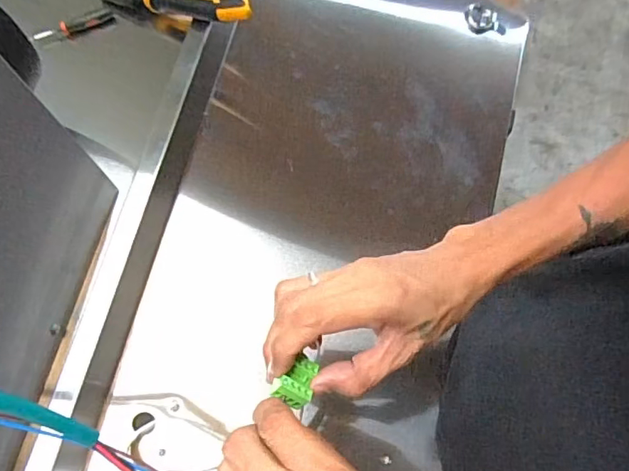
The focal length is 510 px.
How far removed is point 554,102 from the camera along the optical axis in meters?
1.61

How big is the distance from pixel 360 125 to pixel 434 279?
0.29 m

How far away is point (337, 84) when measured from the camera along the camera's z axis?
579mm

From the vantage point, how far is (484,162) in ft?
2.02

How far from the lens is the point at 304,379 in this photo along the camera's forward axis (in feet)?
1.06

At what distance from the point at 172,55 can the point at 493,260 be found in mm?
386

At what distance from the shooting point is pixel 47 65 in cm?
51.8

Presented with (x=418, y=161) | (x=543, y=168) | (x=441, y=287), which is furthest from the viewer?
(x=543, y=168)

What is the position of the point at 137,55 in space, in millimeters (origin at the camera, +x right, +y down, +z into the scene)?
(-177, -176, 538)

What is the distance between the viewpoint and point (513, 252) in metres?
0.35

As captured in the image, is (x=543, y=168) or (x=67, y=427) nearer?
(x=67, y=427)

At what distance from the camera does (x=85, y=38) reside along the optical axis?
1.709 feet

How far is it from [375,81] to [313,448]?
44.7 centimetres

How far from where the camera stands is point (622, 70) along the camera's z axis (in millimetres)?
1635

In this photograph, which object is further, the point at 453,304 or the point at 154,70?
the point at 154,70

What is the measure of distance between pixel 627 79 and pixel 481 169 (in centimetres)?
132.5

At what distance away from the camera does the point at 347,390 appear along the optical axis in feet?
1.04

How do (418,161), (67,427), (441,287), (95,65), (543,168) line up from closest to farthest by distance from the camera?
(67,427) → (441,287) → (95,65) → (418,161) → (543,168)

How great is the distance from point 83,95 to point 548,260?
461mm

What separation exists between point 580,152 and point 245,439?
5.110 feet

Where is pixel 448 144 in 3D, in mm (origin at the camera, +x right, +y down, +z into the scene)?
(155, -101, 605)

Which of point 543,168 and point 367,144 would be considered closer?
point 367,144

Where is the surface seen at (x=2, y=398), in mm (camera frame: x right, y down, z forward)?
(-154, 82, 243)
